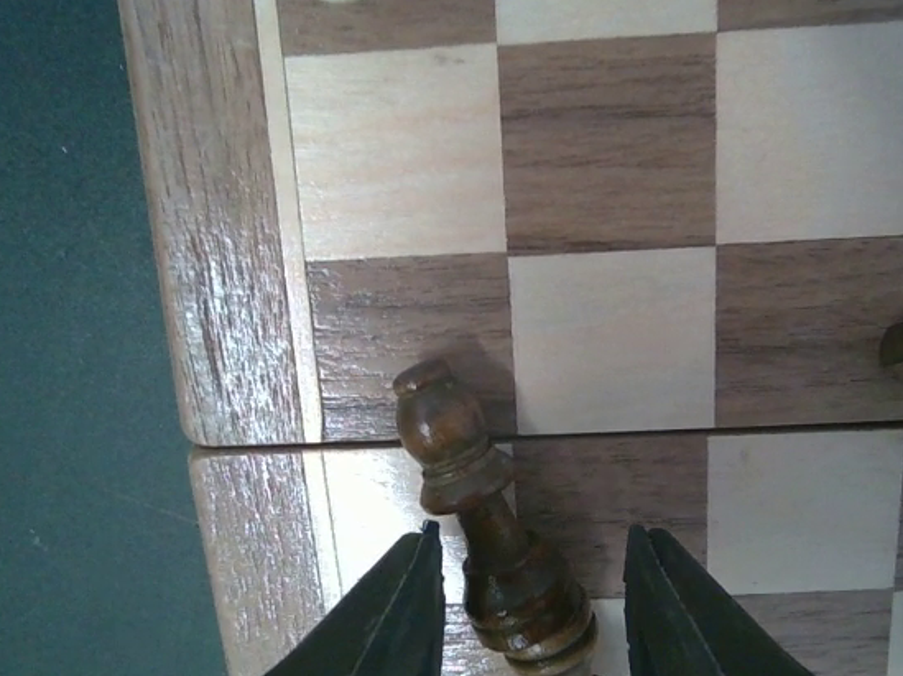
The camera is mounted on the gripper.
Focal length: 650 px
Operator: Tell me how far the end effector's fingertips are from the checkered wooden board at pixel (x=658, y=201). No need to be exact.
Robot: Approx. 6 centimetres
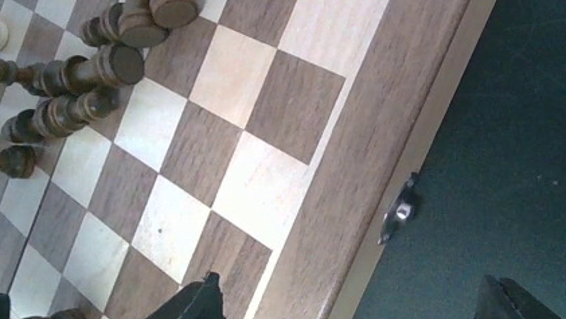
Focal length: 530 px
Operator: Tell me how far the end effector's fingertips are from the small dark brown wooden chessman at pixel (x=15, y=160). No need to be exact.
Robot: Approx. 20 centimetres
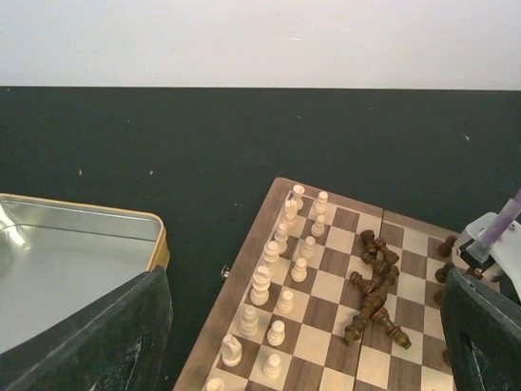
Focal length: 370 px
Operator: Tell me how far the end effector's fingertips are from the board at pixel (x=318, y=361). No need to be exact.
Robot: Approx. 27 centimetres
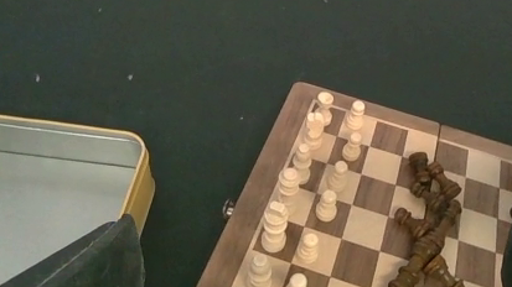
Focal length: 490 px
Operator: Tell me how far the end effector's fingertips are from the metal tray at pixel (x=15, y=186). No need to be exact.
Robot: Approx. 39 centimetres
